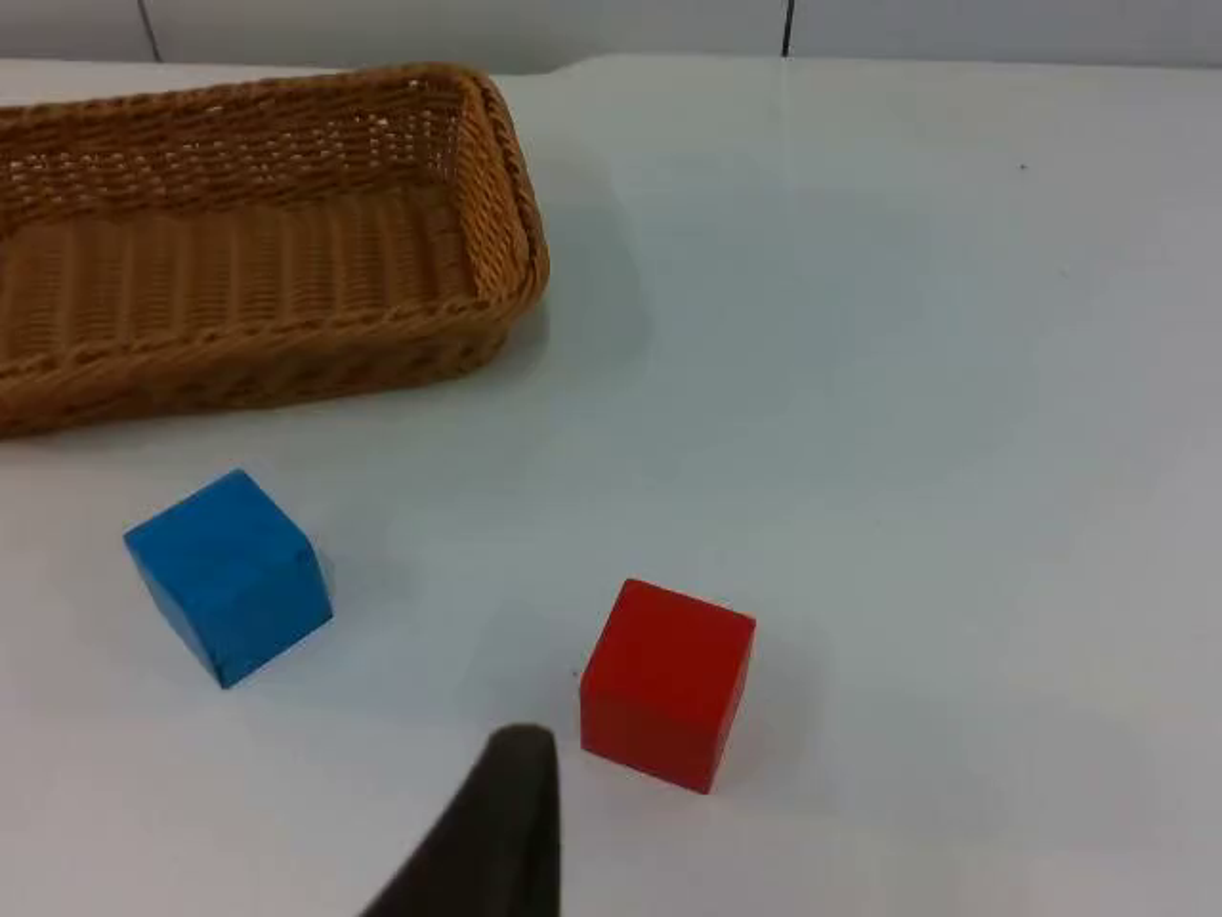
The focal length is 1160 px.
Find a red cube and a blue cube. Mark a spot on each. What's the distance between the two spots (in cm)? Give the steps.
Red cube: at (667, 682), depth ≈ 38.0 cm
Blue cube: at (230, 574), depth ≈ 41.2 cm
Offset across the image ≈ 15.6 cm
Depth offset = 41.2 - 38.0 = 3.2 cm
Total distance = √(offset across the image² + depth offset²) = √(15.6² + 3.2²) = 15.9 cm
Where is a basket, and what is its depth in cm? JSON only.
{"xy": [249, 362], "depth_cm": 47.5}
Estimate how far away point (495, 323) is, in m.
0.48
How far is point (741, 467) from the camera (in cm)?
50.8
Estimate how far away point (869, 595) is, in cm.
46.6
